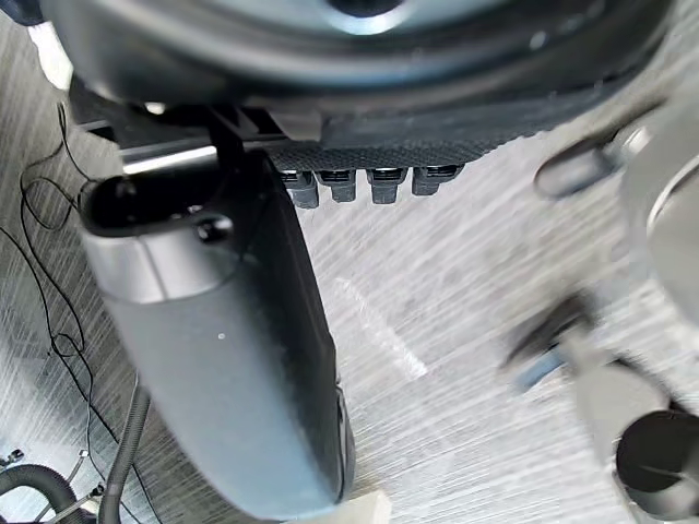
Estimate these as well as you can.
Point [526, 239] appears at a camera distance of 58.0 cm.
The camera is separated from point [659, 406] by 33.4 cm.
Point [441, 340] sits 70.6 cm from the camera.
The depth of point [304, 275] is 6.7 cm.
